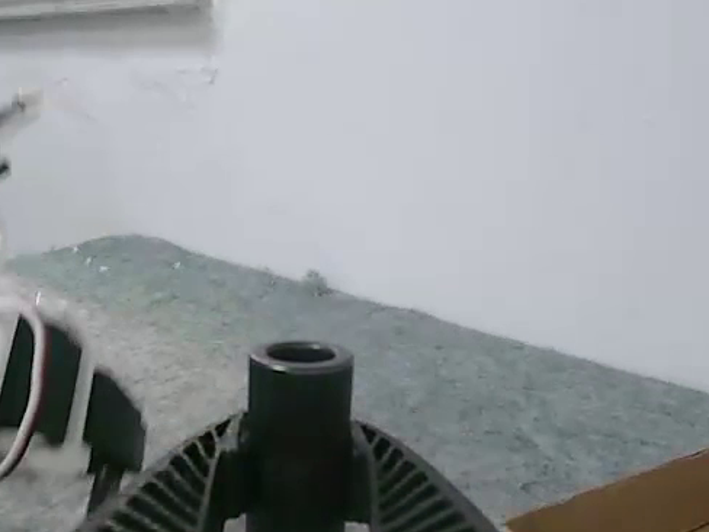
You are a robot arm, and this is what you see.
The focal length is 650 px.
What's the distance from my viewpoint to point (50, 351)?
approximately 17.4 centimetres
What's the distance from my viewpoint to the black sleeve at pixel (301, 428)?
approximately 11.2 centimetres
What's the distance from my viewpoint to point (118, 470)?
approximately 20.5 centimetres
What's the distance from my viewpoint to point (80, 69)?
approximately 78.5 centimetres
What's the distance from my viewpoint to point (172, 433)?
approximately 35.5 centimetres
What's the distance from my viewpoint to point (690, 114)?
approximately 41.7 centimetres
